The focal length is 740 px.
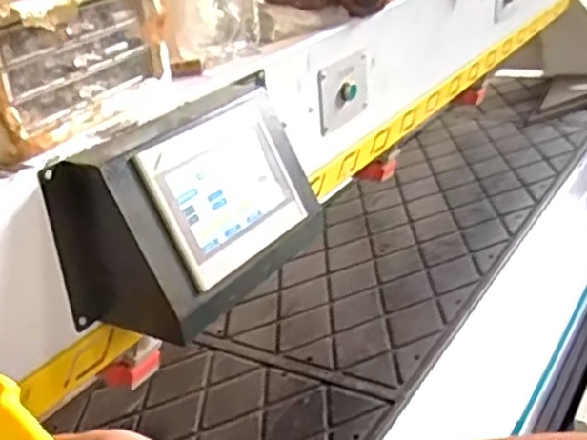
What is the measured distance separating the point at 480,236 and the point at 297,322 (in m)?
0.457

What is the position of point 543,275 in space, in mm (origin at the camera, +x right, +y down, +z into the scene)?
(627, 142, 1922)

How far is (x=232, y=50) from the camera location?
0.981 metres

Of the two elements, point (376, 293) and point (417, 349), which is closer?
point (417, 349)

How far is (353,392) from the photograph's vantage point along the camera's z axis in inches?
42.64

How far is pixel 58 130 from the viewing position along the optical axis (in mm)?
707

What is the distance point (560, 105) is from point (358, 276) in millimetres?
1138

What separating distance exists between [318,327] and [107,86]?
63.2 cm

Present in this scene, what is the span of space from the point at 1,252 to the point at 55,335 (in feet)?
0.374

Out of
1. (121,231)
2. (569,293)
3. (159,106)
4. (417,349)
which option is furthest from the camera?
(569,293)

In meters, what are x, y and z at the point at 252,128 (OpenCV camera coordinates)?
(-0.047, -0.102, 0.830)

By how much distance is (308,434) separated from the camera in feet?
3.374

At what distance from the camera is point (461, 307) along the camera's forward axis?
1282 mm

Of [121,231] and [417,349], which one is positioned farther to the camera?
[417,349]

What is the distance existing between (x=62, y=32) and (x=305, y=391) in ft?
2.006

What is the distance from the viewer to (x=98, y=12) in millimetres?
776

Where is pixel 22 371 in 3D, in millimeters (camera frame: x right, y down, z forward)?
(-266, 149, 707)

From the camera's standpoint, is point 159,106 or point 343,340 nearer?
point 159,106

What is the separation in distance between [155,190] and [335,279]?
28.49 inches

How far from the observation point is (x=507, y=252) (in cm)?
146.2

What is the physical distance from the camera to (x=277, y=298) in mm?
1336

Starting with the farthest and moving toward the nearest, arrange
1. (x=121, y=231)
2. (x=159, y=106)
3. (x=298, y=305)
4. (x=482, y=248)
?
(x=482, y=248), (x=298, y=305), (x=159, y=106), (x=121, y=231)

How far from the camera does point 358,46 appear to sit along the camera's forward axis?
46.61 inches
